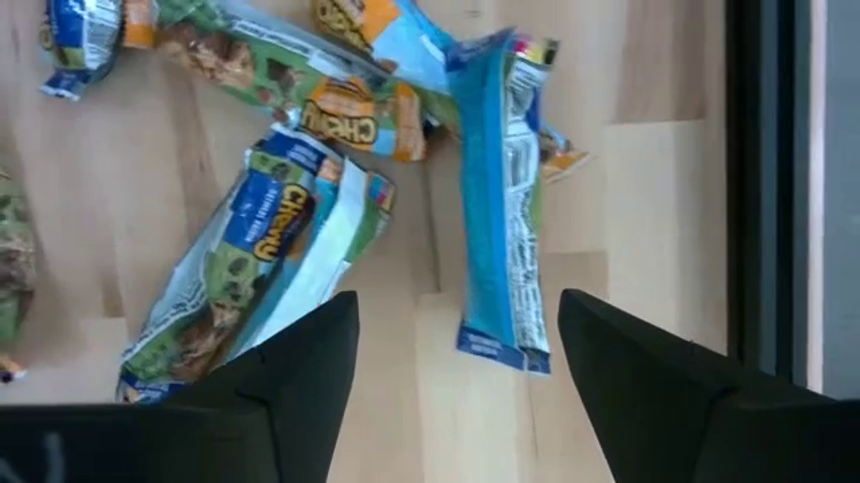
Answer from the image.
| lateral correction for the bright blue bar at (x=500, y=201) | right 1.4cm |
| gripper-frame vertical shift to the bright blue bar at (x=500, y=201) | up 1.6cm |
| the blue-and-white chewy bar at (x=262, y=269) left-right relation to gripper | left |
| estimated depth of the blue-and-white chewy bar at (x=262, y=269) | 17.4cm |
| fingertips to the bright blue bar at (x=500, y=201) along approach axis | 4.5cm |
